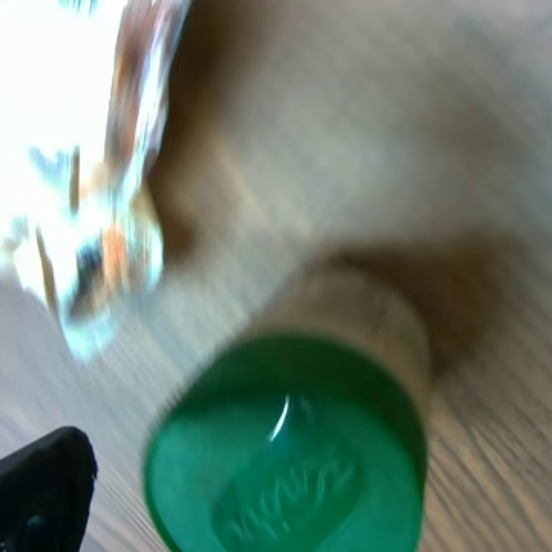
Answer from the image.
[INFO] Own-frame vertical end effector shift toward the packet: up
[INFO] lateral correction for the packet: 10 centimetres left
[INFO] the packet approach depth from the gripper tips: 8 centimetres
